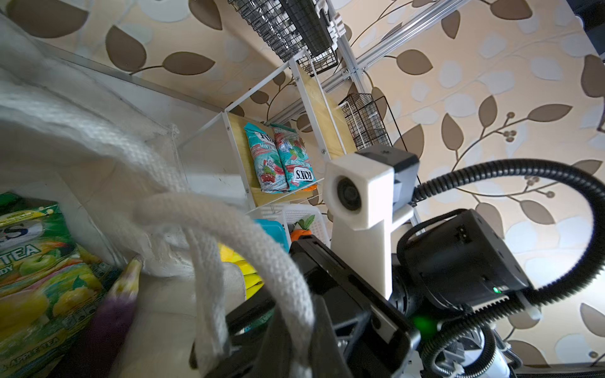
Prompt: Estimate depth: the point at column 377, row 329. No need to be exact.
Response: 0.13 m.

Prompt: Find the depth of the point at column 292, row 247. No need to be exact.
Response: 0.17 m.

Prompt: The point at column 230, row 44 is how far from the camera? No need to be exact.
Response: 0.52 m.

